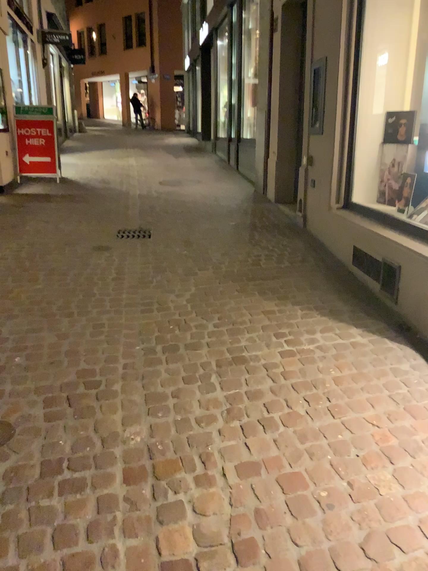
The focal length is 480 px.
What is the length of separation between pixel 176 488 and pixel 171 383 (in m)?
0.67

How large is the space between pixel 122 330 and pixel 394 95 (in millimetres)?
2976

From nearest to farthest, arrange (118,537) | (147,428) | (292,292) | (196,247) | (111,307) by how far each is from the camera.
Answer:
(118,537) → (147,428) → (111,307) → (292,292) → (196,247)

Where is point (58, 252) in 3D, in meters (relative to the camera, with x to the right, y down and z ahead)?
(-1.38, -0.24, 4.25)

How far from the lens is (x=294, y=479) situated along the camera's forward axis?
5.67 feet

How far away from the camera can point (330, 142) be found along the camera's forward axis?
4.27 meters

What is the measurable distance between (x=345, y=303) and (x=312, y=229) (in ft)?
5.64

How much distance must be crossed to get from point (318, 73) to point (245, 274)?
203 cm

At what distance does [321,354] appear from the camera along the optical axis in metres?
2.54

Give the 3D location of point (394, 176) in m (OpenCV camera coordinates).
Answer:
(1.51, -0.85, 3.95)

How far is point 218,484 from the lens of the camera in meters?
1.73

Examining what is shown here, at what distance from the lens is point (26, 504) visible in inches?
64.0

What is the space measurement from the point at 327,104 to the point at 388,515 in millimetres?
3532

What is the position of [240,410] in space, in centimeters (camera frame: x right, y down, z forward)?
(12, 58, 212)

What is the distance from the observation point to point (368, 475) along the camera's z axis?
1736mm

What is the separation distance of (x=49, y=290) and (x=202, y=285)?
111 centimetres

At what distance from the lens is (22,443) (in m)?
1.91

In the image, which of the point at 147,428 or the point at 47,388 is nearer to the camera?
the point at 147,428

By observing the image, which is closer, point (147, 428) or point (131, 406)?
point (147, 428)

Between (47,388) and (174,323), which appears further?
(174,323)

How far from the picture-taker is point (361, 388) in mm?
2238

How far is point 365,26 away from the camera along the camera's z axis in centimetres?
382

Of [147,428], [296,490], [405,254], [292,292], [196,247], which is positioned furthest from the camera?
[196,247]
